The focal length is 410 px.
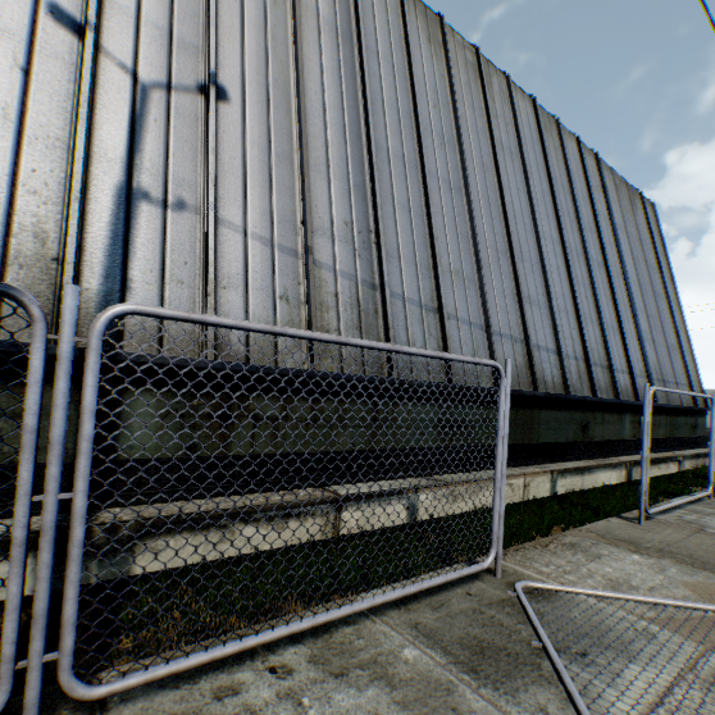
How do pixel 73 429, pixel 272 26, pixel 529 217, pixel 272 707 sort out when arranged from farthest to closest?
pixel 529 217 → pixel 272 26 → pixel 73 429 → pixel 272 707

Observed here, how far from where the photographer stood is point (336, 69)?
779cm

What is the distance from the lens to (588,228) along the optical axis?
13.8 m

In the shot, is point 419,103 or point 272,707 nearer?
point 272,707

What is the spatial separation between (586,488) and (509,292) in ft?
15.3

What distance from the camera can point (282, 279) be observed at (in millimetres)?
5855

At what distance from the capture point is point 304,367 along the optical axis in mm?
5703

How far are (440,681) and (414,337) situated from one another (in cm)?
533

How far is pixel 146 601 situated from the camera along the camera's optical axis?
3.44 metres

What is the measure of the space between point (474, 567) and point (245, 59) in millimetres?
7638

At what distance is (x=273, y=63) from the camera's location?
6835 mm

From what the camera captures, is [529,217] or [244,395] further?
[529,217]

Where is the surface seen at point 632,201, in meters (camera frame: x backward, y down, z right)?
(-17.73, -6.51, 11.55)

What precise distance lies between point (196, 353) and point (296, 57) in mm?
5567

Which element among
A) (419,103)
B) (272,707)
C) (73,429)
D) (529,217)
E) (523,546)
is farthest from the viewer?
(529,217)

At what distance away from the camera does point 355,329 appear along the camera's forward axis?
646 centimetres

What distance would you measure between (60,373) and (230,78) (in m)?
5.97

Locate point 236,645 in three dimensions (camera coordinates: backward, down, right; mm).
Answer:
(-2441, 1774, -746)

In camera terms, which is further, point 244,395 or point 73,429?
point 244,395

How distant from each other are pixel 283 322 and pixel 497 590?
4.03m

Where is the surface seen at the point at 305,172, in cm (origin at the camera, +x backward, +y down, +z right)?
(-649, -287, -81)

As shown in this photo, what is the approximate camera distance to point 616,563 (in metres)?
4.71

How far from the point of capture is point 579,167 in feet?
48.3
